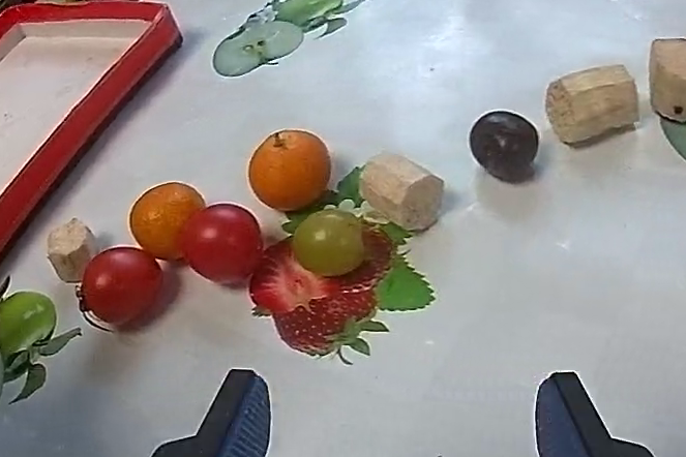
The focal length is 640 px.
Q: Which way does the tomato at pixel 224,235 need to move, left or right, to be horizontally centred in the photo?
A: right
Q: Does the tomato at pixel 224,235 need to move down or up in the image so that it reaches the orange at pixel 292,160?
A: up
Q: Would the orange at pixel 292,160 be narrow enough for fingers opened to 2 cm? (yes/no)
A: no
